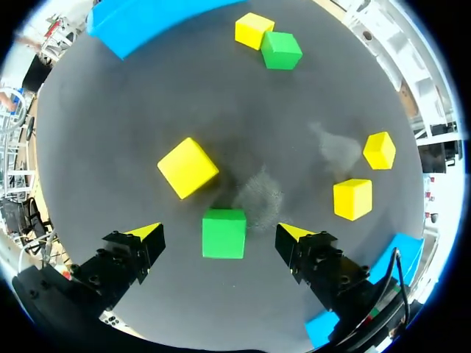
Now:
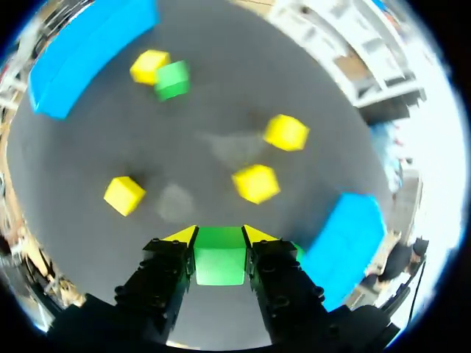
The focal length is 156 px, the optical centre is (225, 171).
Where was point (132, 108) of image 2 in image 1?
[226, 65]
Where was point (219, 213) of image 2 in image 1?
[304, 223]
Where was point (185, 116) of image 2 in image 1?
[292, 94]
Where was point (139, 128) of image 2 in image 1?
[231, 88]
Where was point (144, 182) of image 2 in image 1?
[223, 158]
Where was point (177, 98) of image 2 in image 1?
[285, 73]
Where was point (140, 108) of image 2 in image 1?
[237, 68]
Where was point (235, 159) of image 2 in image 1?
[336, 163]
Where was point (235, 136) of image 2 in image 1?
[340, 136]
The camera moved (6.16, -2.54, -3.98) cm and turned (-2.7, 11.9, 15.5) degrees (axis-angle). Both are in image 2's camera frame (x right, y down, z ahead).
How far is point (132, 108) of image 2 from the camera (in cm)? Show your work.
In image 1: (226, 65)
Lens distortion: too large to triangulate
Depth ≈ 15.7 cm
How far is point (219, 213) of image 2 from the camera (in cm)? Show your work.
In image 1: (304, 223)
Lens distortion: too large to triangulate
Depth ≈ 18.0 cm
